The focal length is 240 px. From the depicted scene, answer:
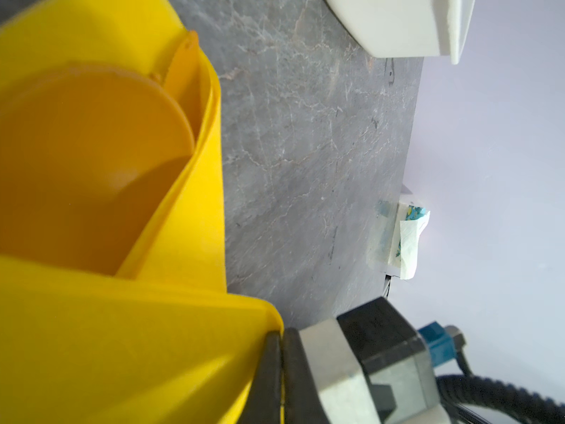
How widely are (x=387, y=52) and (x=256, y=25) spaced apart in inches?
4.74

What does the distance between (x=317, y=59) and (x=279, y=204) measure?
8.3cm

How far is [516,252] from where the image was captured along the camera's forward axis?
1.578ft

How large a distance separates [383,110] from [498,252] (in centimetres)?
43.4

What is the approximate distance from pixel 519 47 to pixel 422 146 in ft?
0.65

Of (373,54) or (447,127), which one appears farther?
(447,127)

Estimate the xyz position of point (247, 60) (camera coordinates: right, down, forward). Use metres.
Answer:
(-0.015, -0.058, 0.097)

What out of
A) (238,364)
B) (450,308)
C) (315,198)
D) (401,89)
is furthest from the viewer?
(450,308)

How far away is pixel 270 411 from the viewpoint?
61mm

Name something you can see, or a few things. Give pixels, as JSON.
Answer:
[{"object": "orange spoon", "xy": [73, 158]}]

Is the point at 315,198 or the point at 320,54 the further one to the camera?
the point at 315,198

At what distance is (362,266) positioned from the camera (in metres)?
0.34

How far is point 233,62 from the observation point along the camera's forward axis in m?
0.09

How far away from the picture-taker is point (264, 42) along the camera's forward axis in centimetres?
10.3

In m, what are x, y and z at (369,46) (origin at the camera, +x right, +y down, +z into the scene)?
(0.061, -0.110, 0.169)

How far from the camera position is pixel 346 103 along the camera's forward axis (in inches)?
7.35

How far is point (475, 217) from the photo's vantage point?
0.50m

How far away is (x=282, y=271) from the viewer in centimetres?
15.4
